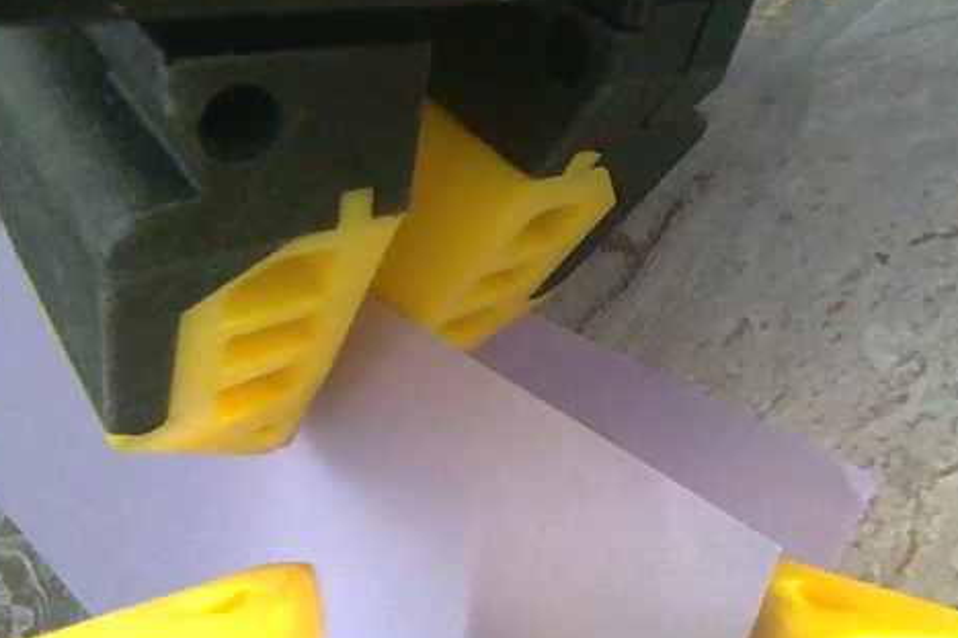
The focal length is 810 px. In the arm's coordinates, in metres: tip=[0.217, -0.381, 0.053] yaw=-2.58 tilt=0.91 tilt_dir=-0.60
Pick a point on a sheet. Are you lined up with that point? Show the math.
Sheet: at (517, 509)
Where the gripper would land if lowered straight down: (517, 605)
Offset right in the image ≈ 0.003 m
Offset up in the image ≈ 0.010 m
Image right, in the arm's axes = (cos(yaw), sin(yaw)) = (cos(-2.58), sin(-2.58)) = (-0.846, -0.533)
Image up, in the arm's axes = (-sin(yaw), cos(yaw)) = (0.533, -0.846)
Move = offset right × image right + offset up × image up = 0.003 × (-0.846, -0.533) + 0.010 × (0.533, -0.846) = (0.003, -0.010) m
Goal = tip + move = (0.217, -0.381) + (0.003, -0.010) = (0.220, -0.391) m
Distance to move = √(0.003² + (-0.010)²) = 0.010 m
Lined up (within 0.02 m)? 0.010 < 0.02, so yes
